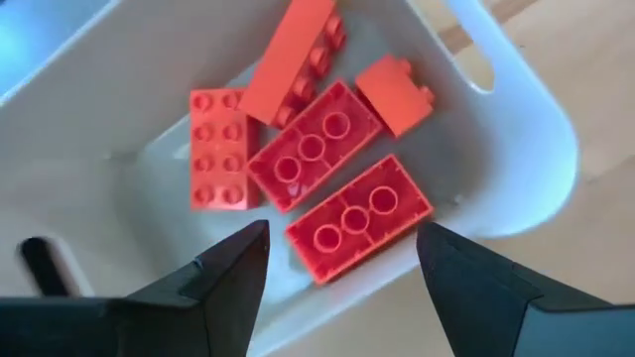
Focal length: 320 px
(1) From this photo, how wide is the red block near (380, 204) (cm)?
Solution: 3.2
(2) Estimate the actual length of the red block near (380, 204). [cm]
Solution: 6.4
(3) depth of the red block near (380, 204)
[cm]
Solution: 15.1
